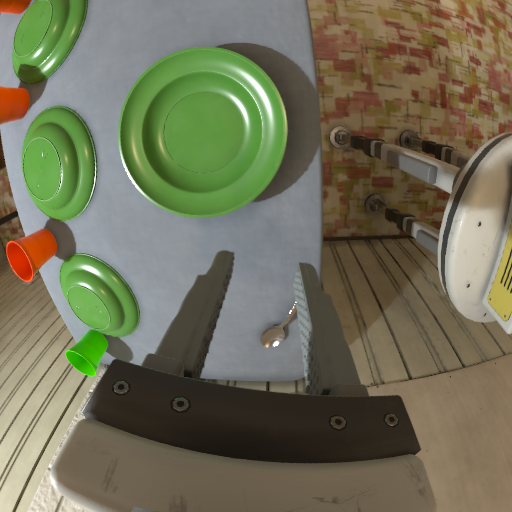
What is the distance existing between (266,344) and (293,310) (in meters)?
0.10

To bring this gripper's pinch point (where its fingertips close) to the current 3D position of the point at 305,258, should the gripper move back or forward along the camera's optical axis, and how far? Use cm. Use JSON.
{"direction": "forward", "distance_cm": 20.8}

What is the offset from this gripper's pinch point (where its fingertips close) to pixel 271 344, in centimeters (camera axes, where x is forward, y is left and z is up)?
(28.7, -2.3, -15.4)

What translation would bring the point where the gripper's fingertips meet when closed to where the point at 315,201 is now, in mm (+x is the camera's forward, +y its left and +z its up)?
(167, -74, 81)

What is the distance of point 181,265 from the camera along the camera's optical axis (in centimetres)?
40.1

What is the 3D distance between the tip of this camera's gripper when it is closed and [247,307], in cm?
27.1

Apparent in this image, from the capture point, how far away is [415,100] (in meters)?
0.81

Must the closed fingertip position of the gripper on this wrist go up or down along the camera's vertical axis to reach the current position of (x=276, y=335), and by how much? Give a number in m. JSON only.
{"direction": "down", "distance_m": 0.134}

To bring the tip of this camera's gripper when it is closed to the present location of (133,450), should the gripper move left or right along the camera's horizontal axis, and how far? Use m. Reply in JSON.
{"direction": "left", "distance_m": 0.029}

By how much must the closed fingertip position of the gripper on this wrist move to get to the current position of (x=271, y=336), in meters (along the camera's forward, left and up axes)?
(0.284, -0.022, -0.137)

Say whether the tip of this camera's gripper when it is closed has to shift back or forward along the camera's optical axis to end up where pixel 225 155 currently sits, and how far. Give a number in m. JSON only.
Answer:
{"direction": "forward", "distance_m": 0.138}

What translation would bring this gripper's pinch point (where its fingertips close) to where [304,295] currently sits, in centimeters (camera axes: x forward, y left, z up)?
(-3.8, -1.9, -1.2)

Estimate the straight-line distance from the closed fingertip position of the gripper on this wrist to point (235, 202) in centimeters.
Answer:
15.8

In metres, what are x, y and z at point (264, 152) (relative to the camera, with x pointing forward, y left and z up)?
(0.281, -0.010, 0.119)

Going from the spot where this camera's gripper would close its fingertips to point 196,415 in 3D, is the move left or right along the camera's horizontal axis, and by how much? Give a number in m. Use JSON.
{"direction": "left", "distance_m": 0.019}

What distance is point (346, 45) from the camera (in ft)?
2.45

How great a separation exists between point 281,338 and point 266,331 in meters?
0.03

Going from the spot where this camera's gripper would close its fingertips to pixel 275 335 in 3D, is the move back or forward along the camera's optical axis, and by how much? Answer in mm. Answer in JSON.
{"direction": "forward", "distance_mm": 281}

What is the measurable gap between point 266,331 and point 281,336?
29 mm

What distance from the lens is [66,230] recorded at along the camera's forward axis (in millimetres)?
392
